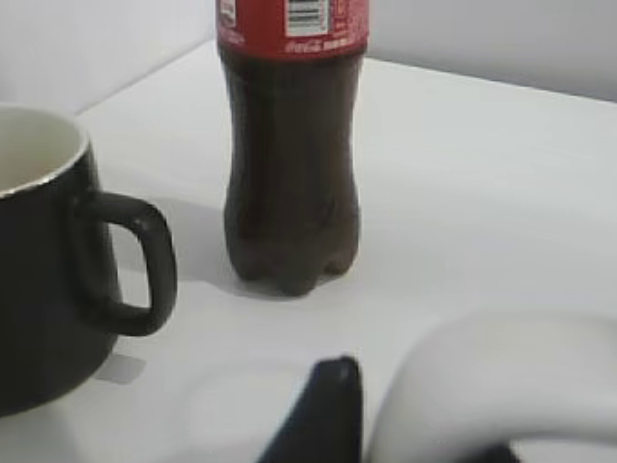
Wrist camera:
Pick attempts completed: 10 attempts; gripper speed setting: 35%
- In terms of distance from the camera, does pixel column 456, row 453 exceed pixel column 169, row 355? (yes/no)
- No.
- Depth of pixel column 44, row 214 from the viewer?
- 31 cm.
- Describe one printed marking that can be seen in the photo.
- There is a barcode on the bottle's label.
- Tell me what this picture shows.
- A dark mug and a cola bottle with a red label stand on a white surface, with part of a white and black object in the foreground.
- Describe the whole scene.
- A black mug with a pale interior is at the left, cut off by the edge of the photo, and a bottle of dark cola stands behind it to the right. Both rest on a plain white surface with pale walls behind. A blurry, rounded white shape and a black piece fill the lower right foreground.
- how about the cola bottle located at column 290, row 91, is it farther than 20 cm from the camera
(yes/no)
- Yes.
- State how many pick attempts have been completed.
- 10 attempts
